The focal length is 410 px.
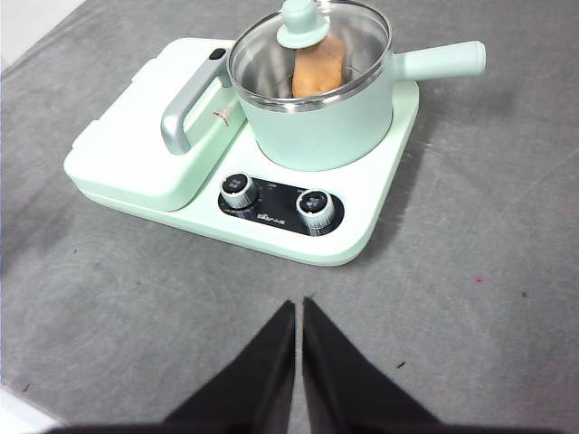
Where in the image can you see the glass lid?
(312, 50)

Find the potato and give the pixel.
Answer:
(318,68)

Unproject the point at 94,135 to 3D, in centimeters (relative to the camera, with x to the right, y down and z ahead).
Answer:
(-23.5, -9.4, 47.7)

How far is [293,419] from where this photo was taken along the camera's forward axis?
0.335 m

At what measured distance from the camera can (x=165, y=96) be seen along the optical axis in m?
0.492

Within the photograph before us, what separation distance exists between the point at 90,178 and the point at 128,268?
0.106m

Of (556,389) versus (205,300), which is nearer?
(556,389)

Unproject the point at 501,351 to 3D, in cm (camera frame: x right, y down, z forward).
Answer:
(16.6, 11.0, 33.3)

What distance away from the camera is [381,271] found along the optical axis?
1.298 ft

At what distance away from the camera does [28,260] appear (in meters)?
0.501

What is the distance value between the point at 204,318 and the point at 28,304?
0.718 ft

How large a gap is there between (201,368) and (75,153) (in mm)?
282

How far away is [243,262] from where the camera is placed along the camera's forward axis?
17.11 inches

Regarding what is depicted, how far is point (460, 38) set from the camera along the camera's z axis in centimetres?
58.0

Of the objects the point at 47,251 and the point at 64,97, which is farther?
the point at 64,97

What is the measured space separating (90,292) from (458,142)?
447 millimetres

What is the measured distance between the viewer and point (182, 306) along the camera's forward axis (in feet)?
1.375

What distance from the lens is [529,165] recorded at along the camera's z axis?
0.432m

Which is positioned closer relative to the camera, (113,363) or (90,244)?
(113,363)
